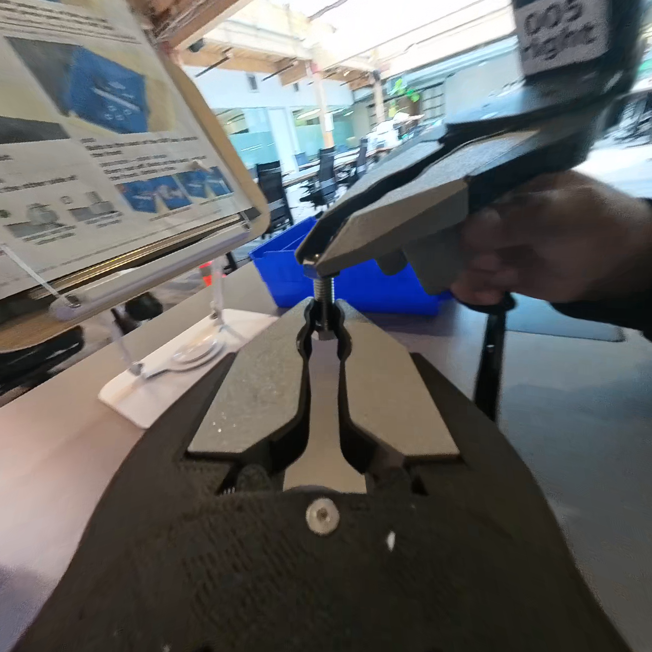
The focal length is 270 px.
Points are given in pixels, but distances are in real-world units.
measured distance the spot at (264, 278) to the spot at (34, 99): 28.1 centimetres
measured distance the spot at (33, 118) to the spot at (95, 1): 17.0 centimetres
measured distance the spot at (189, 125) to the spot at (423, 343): 38.3 centimetres
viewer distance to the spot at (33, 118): 23.3 centimetres
